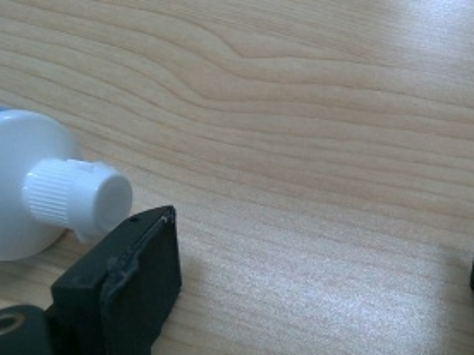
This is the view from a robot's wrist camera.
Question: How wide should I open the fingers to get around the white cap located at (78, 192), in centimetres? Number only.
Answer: 2.4

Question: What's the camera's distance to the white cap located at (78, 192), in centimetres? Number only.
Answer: 8.3

